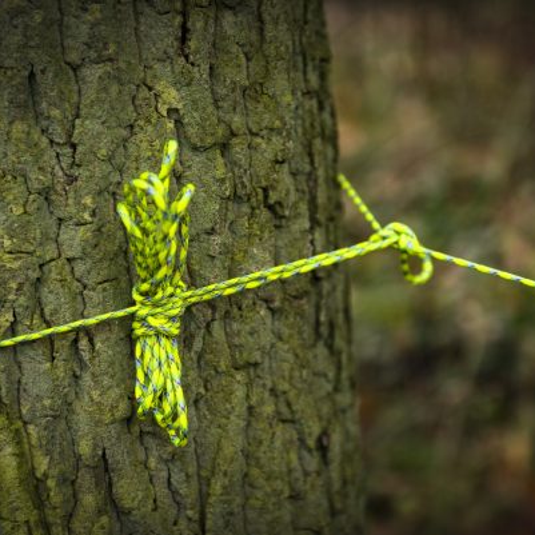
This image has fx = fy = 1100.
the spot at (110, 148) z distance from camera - 51 cm.
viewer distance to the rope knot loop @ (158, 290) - 51 cm.
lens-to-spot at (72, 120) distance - 50 cm.
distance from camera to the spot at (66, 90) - 50 cm.
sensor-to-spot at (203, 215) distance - 54 cm.
